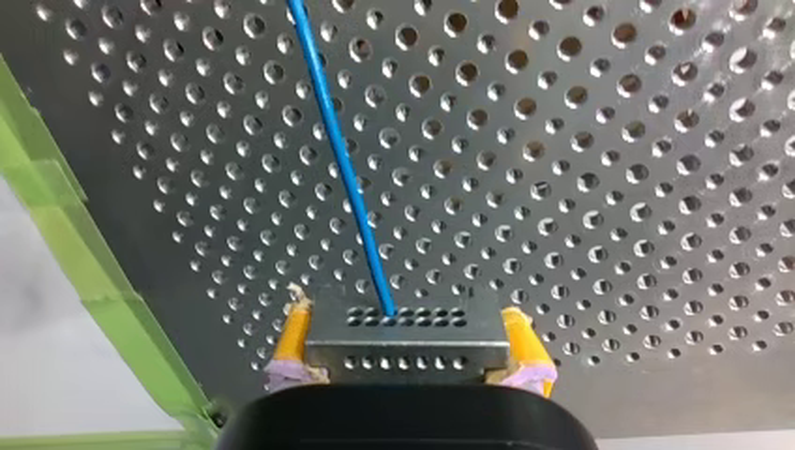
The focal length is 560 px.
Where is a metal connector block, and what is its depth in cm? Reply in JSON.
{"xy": [437, 344], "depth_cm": 11.2}
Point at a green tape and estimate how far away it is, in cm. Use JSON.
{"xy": [34, 169], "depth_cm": 29.5}
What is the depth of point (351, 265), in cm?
29.8
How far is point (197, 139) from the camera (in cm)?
26.9
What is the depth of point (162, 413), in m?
0.41
